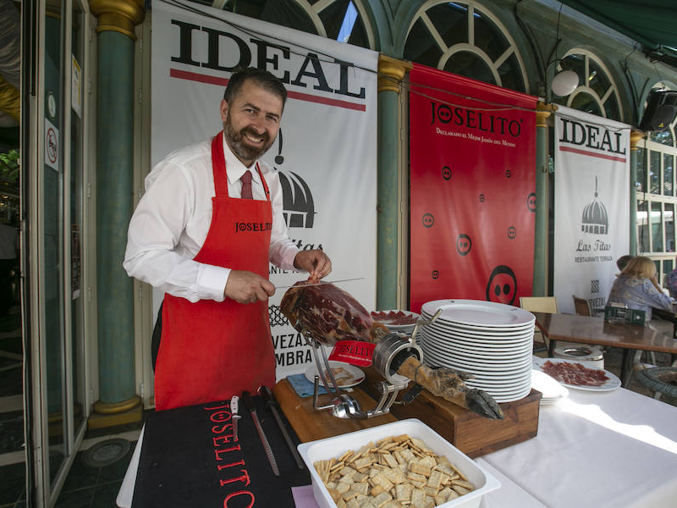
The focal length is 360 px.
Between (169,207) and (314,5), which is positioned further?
(314,5)

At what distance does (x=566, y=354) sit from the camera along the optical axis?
202 cm

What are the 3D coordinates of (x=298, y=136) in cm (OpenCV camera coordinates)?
(-35, -101, 308)

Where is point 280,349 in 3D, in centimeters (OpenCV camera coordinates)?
(-50, 81, 304)

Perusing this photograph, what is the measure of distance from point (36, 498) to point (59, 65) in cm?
224

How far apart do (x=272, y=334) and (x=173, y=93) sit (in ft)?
6.60

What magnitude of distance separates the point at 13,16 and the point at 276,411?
10.6 feet

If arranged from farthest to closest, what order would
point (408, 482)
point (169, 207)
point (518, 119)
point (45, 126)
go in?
point (518, 119) > point (45, 126) > point (169, 207) > point (408, 482)

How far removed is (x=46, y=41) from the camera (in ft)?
5.63

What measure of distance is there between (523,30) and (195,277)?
528 cm

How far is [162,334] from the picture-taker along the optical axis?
152 cm

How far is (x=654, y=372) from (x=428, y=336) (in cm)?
139

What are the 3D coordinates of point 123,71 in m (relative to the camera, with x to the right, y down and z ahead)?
(-1.54, -1.30, 2.52)

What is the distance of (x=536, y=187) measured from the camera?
4719 millimetres

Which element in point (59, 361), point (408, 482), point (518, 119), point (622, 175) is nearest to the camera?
point (408, 482)

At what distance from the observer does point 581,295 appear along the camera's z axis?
17.3ft

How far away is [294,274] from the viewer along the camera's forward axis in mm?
3074

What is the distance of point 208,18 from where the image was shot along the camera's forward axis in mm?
2712

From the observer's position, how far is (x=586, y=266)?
5.34 metres

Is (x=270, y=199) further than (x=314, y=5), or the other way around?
(x=314, y=5)

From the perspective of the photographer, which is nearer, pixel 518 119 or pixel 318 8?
pixel 318 8

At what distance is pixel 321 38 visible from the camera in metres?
3.16

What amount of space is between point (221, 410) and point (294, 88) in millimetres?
2716
